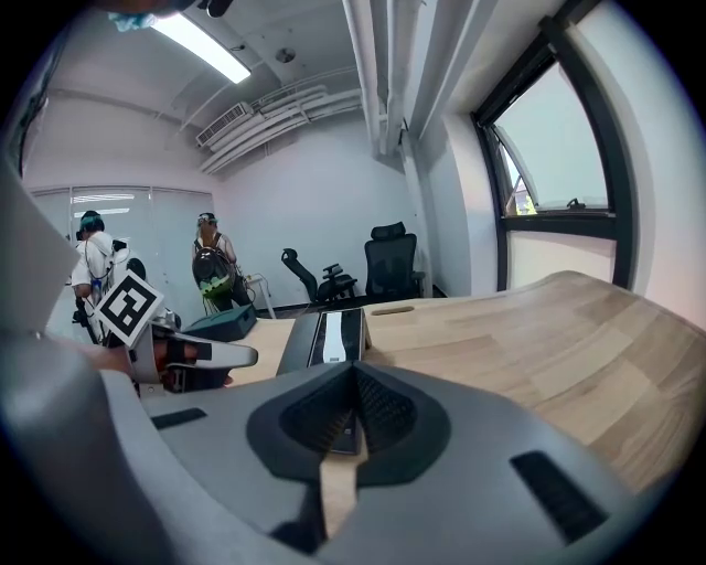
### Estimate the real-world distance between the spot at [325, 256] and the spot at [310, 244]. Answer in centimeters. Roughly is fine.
about 28cm

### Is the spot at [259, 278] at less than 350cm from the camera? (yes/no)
yes

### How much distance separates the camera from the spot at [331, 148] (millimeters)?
about 1882mm

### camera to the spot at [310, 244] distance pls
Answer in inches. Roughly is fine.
about 89in

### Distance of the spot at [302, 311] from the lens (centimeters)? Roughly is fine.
about 242cm

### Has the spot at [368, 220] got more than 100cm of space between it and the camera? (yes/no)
yes

